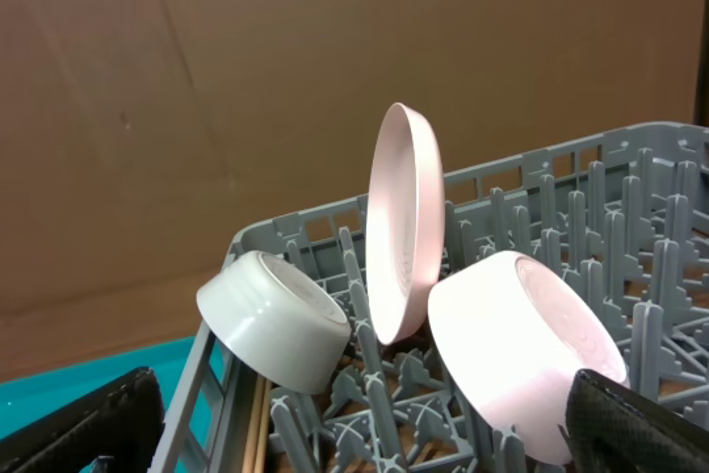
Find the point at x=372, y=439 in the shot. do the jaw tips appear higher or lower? Higher.
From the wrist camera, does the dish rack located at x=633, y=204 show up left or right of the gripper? Right.
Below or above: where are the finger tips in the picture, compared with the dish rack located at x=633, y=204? Below.
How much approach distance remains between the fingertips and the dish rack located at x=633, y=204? About 0.313 meters.
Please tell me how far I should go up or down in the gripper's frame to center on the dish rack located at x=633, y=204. Down: 0.071 meters.
